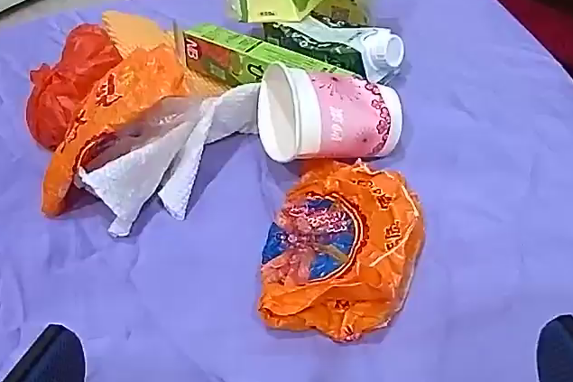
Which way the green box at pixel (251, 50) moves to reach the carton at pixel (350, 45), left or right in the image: right.
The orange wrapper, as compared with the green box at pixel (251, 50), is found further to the right in the image.
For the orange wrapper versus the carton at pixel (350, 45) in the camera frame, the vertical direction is down.
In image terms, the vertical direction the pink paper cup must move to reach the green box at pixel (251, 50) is up.
